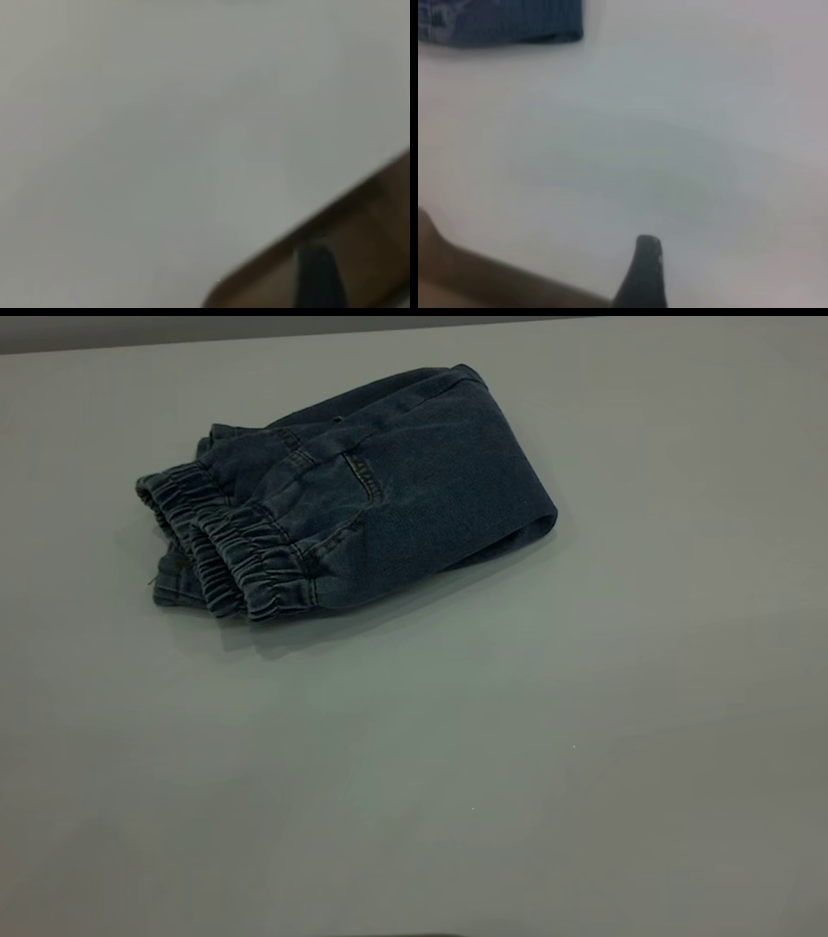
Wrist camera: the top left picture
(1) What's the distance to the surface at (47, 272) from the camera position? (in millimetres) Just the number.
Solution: 432
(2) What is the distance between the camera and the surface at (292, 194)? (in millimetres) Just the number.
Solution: 431
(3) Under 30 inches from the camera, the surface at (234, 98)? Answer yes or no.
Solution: Yes.
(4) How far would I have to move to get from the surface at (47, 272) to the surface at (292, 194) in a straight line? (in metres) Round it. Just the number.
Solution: 0.19
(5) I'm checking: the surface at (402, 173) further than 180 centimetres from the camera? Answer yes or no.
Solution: No.
